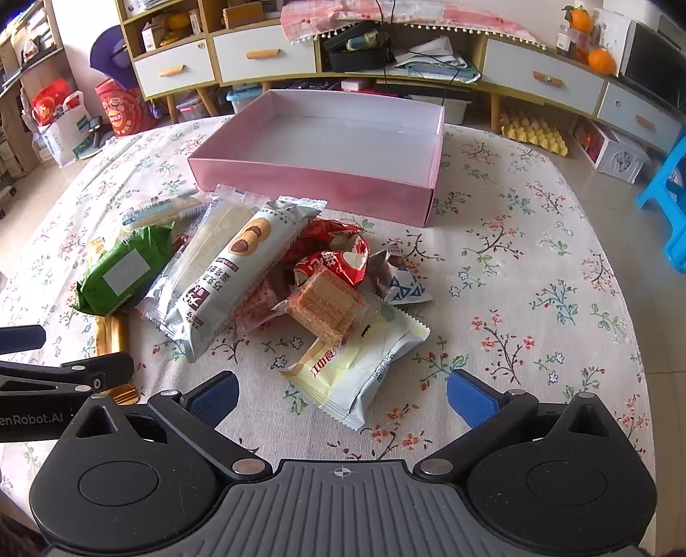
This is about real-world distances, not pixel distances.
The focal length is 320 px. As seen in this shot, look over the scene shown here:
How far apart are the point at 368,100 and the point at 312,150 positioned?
0.105m

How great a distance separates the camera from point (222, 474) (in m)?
0.052

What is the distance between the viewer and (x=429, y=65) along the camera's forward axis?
0.840 meters

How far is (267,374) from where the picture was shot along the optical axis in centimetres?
20.6

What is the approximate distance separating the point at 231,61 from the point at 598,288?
1.215 metres

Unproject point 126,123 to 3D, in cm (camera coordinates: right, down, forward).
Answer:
(-102.5, -75.8, 113.8)

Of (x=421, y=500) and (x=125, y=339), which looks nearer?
(x=421, y=500)

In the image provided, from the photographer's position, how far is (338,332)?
0.191 m

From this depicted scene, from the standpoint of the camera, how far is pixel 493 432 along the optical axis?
0.065 meters

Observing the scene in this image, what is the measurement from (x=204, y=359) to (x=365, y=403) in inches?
4.72

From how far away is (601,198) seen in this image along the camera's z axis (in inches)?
32.58

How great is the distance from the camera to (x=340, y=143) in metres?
0.376

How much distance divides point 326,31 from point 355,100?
69.7 centimetres

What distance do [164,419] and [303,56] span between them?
113.4cm

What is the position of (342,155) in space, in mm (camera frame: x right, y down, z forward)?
(-1, -144, 358)

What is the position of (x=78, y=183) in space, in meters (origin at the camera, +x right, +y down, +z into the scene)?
(-0.451, -0.171, 0.392)

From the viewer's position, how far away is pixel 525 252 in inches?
10.40

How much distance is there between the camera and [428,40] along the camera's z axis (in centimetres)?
84.7

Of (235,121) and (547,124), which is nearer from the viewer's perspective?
(235,121)

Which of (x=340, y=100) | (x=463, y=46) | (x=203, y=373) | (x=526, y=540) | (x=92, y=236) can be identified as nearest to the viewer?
(x=526, y=540)

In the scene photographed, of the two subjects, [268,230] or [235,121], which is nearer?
[268,230]

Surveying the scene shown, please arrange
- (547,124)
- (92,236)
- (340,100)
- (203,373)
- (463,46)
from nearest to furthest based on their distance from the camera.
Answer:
(203,373), (92,236), (340,100), (463,46), (547,124)

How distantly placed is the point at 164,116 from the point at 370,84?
960 millimetres
